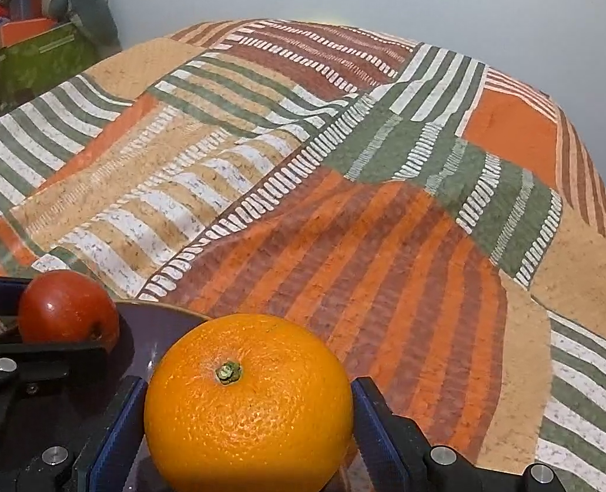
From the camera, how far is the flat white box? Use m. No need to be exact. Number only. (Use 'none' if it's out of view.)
none
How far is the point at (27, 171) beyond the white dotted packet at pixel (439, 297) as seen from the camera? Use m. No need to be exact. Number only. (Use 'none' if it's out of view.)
none
Which object, the orange at pixel (249, 415) or the point at (49, 488), has more distance to the camera? (Use 'none' if it's out of view.)
orange at pixel (249, 415)
Point to a green box. (Use 'none' if it's out of view.)
(30, 61)
